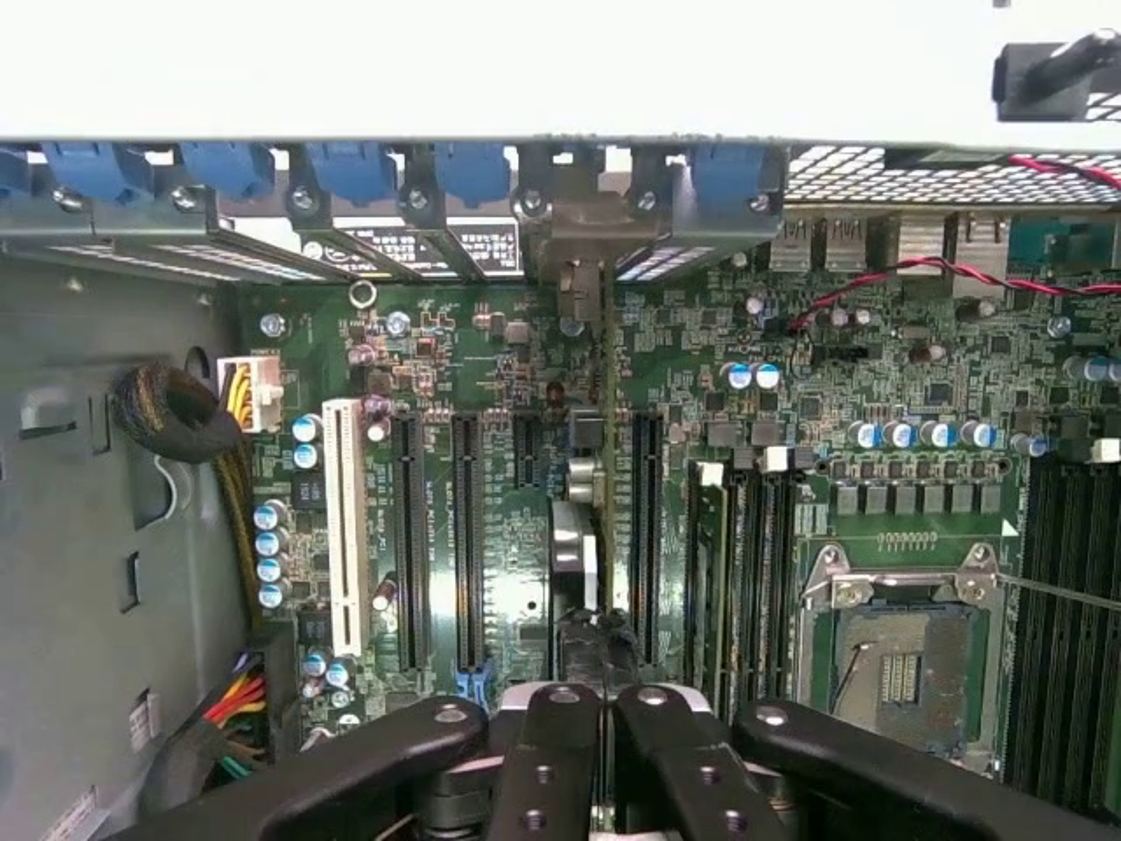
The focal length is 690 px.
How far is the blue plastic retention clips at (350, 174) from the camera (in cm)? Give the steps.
True span ≈ 1.2 cm
Opposite edges: (316, 174), (394, 174)
Span in pixels = 394 − 316 = 78 px
Depth = focal length × true span / span in pixels = 690 × 1.2 / 78 = 10.6 cm
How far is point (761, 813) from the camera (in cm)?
7.7
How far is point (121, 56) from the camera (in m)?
0.08
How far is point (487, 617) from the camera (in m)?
0.24
